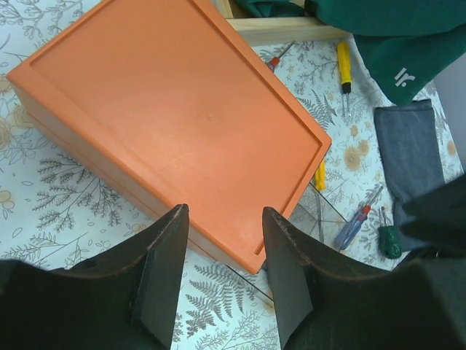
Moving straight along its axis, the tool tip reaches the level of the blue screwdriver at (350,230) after 17 cm.
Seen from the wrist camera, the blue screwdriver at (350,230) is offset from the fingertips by 22 cm to the right.
